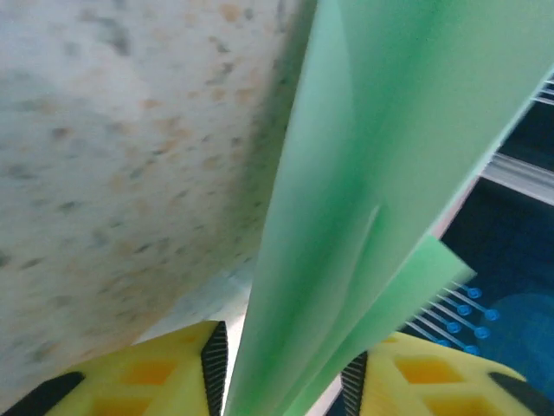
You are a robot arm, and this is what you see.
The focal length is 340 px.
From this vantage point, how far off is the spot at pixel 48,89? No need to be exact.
0.04 metres

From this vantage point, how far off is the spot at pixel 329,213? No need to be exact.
0.09 metres

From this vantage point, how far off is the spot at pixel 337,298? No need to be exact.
0.09 metres

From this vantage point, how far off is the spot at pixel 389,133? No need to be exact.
0.09 metres

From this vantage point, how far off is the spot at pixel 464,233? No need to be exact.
0.67 metres

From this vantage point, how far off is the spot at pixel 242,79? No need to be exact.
0.07 metres

